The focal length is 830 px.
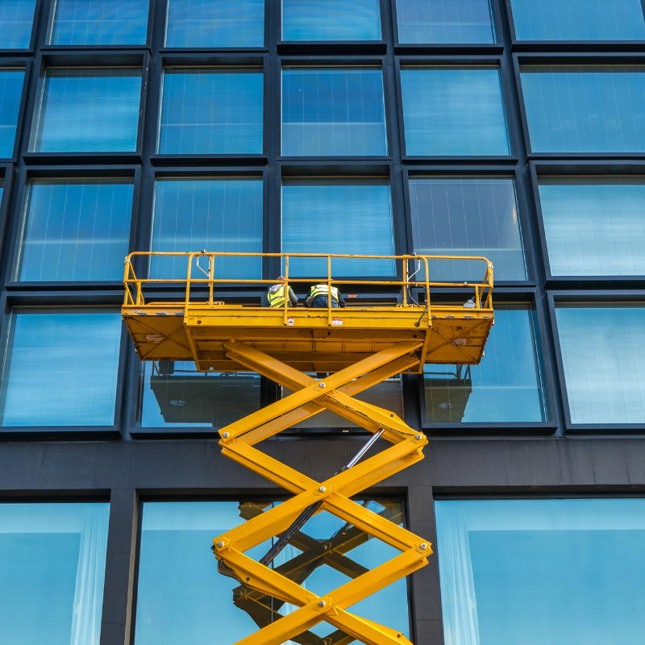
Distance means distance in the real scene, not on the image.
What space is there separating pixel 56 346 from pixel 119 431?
279cm

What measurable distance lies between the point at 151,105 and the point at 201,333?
8.36 m

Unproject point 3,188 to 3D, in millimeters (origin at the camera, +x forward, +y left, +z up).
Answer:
(20219, 7723, 3251)

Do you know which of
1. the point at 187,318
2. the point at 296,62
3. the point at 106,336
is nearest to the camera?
the point at 187,318

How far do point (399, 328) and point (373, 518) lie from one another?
11.8 ft

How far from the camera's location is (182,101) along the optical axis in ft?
72.0

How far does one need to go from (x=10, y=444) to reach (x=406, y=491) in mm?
8227

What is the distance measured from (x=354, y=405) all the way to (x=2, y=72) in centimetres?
1373

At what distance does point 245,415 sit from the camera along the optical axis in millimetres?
17922

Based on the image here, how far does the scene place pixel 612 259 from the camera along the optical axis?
1989 centimetres

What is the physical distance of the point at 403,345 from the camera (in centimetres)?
1648

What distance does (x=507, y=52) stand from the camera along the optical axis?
74.2ft

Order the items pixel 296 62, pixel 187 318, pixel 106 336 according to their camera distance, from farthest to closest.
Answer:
pixel 296 62
pixel 106 336
pixel 187 318

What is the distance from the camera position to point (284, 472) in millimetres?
15375

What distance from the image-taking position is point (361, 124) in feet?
70.9

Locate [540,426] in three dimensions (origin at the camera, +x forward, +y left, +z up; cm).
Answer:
(1747, -456, -217)

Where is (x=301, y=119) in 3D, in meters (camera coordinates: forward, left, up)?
(21.67, 0.55, 5.26)

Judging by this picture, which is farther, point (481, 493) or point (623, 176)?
point (623, 176)

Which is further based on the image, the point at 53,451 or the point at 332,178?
the point at 332,178

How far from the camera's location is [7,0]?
23.3 m

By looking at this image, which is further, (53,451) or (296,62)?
(296,62)

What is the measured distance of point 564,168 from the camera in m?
20.8

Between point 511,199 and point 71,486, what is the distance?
1220 cm
